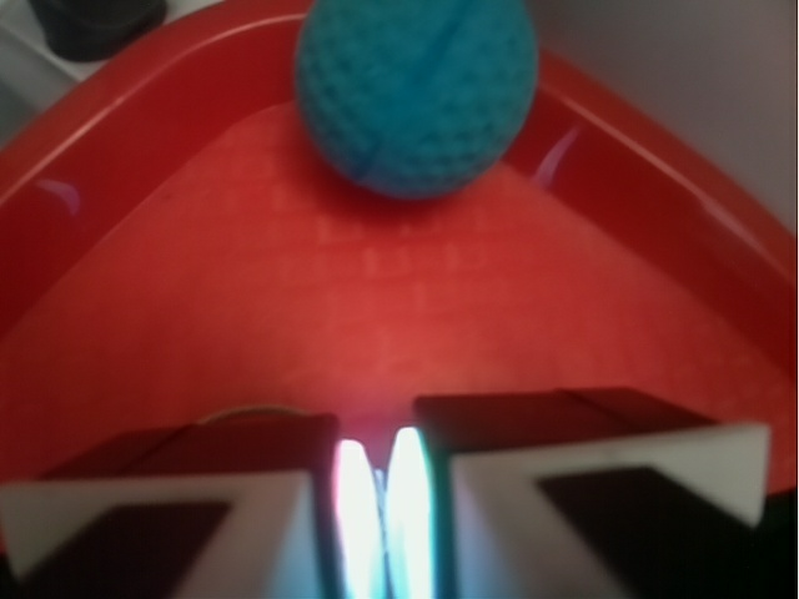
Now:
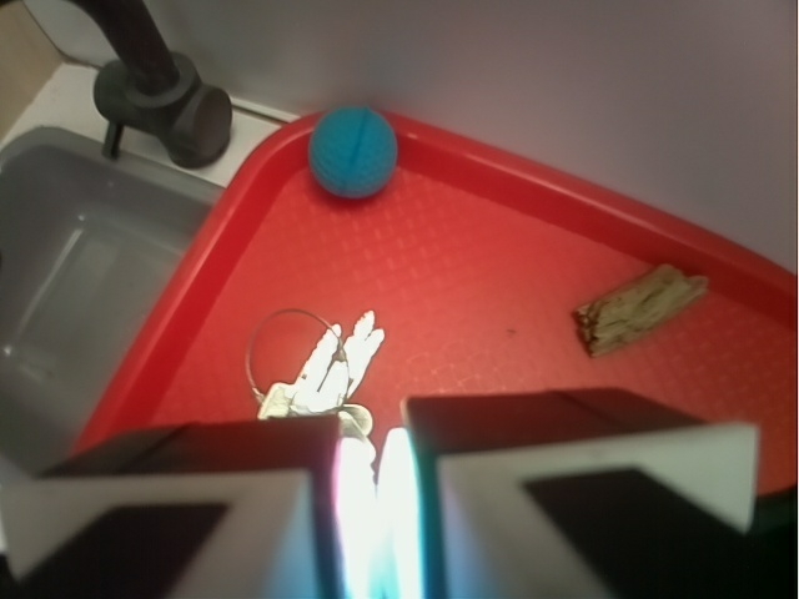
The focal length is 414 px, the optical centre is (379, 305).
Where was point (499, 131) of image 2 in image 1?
[760, 140]
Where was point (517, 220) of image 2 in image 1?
[730, 345]
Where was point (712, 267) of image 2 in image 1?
out of view
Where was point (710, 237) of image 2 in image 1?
out of view
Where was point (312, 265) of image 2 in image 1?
[237, 336]
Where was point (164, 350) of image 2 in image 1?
out of view
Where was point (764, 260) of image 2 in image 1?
out of view
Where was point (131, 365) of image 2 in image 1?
out of view
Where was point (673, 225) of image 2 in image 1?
out of view
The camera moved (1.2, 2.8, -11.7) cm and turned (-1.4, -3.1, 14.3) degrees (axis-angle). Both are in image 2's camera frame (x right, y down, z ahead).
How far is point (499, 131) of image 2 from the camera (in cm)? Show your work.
Same point in image 1: (760, 140)
Lens distortion: too large to triangulate
Depth ≈ 18.2 cm
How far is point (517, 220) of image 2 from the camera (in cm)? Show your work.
Same point in image 1: (730, 345)
Lens distortion: too large to triangulate
Depth ≈ 19.3 cm
